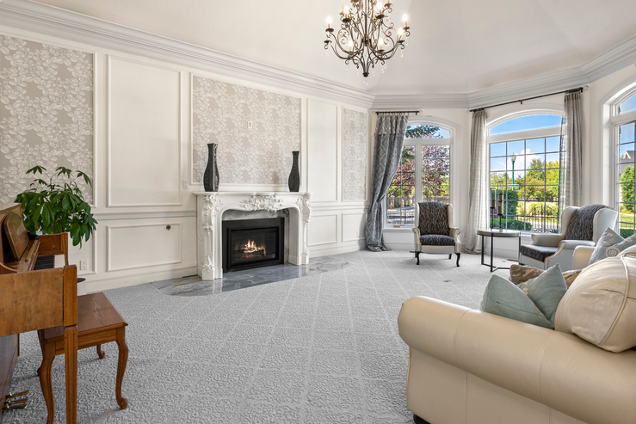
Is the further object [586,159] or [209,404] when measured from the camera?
[586,159]

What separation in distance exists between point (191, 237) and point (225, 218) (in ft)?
1.59

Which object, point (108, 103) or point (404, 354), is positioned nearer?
point (404, 354)

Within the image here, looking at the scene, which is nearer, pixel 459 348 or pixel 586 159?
pixel 459 348

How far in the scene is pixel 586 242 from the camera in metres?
3.93

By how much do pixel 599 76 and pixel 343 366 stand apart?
210 inches

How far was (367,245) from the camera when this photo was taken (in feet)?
22.0

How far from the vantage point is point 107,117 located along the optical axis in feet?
13.2

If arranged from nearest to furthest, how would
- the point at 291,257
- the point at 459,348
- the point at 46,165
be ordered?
the point at 459,348, the point at 46,165, the point at 291,257

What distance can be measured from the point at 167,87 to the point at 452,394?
440 cm

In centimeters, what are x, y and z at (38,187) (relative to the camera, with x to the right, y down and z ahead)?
(-276, -26, 365)

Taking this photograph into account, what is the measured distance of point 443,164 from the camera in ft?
22.3

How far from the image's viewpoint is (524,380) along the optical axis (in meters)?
1.23

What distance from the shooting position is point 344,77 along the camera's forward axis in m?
6.08

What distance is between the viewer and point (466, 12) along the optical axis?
5.23 meters

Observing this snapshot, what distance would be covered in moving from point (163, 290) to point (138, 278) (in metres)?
0.44

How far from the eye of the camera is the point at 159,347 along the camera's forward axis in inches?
106

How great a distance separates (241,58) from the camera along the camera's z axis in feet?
15.9

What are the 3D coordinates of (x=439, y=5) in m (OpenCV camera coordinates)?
(1.82, -3.10, 5.22)

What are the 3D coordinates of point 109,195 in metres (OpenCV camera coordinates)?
(-2.31, -0.20, 4.09)

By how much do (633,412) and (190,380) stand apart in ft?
6.89

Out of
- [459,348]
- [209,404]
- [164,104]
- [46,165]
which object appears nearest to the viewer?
[459,348]

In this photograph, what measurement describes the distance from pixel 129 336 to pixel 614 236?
383cm
